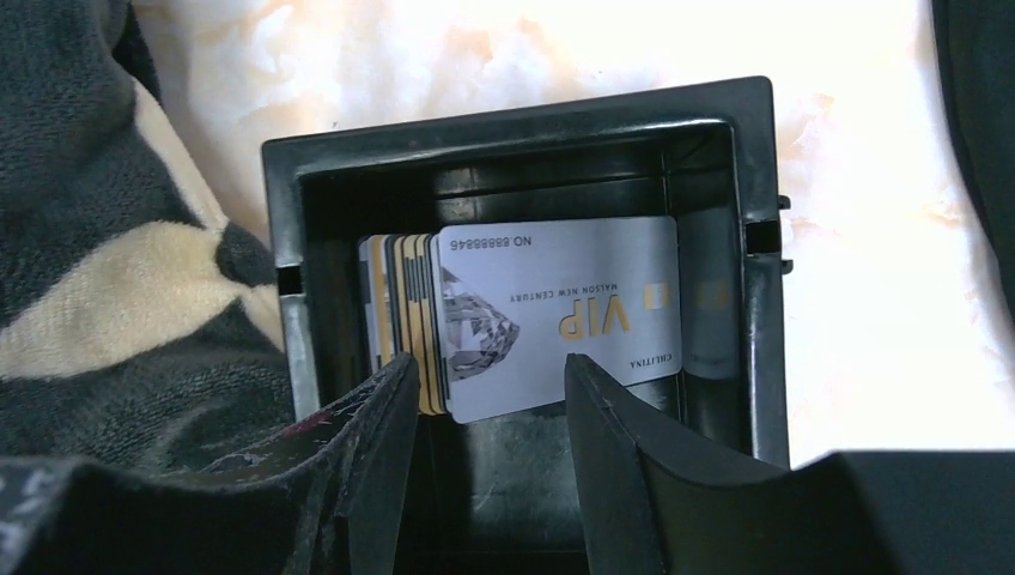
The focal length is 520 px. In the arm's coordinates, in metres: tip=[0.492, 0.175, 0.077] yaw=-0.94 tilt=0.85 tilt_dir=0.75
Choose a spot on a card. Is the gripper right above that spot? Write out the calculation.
Card: at (558, 288)
Going straight down, the gripper lands at: (494, 362)
Gap right in the image ≈ 0.018 m
Gap up in the image ≈ 0.021 m
Image right, in the arm's axes = (cos(yaw), sin(yaw)) = (cos(-0.94), sin(-0.94)) = (0.590, -0.808)
Image up, in the arm's axes = (-sin(yaw), cos(yaw)) = (0.808, 0.590)
Move = gap right · image right + gap up · image up = 0.018 · (0.590, -0.808) + 0.021 · (0.808, 0.590) = (0.028, -0.002) m
Goal = tip + move = (0.492, 0.175) + (0.028, -0.002) = (0.520, 0.173) m
Distance to move = √(0.028² + (-0.002)²) = 0.028 m
Lined up (within 0.02 m)? 0.028 ≥ 0.02, so no
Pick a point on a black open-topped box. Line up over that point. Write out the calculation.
Black open-topped box: at (498, 472)
Going straight down, the gripper lands at: (494, 362)
Gap right in the image ≈ -0.006 m
Gap up in the image ≈ -0.054 m
Image right, in the arm's axes = (cos(yaw), sin(yaw)) = (cos(-0.94), sin(-0.94)) = (0.590, -0.808)
Image up, in the arm's axes = (-sin(yaw), cos(yaw)) = (0.808, 0.590)
Move = gap right · image right + gap up · image up = -0.006 · (0.590, -0.808) + (-0.054) · (0.808, 0.590) = (-0.047, -0.027) m
Goal = tip + move = (0.492, 0.175) + (-0.047, -0.027) = (0.445, 0.148) m
Distance to move = √((-0.047)² + (-0.027)²) = 0.054 m
Lined up already (within 0.02 m)? 0.054 ≥ 0.02, so no
